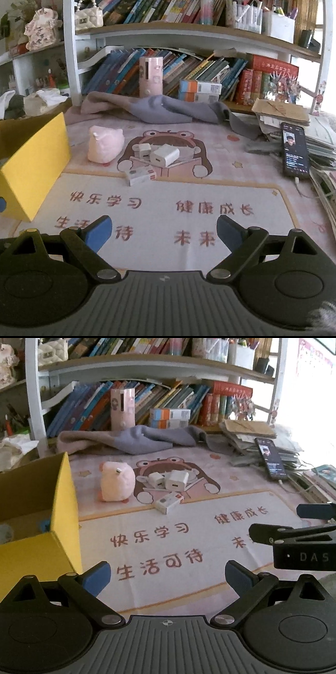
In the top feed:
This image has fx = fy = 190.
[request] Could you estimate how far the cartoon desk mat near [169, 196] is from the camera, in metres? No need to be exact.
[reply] Approximately 0.35 meters.
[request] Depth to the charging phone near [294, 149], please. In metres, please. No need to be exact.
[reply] Approximately 0.41 meters.
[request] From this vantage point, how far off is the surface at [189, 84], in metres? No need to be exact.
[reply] Approximately 0.63 meters.
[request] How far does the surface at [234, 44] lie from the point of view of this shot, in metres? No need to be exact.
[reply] Approximately 0.69 meters.
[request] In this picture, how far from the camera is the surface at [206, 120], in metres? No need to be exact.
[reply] Approximately 0.61 meters.
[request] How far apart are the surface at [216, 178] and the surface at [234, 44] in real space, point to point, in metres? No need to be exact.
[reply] Approximately 0.67 meters.
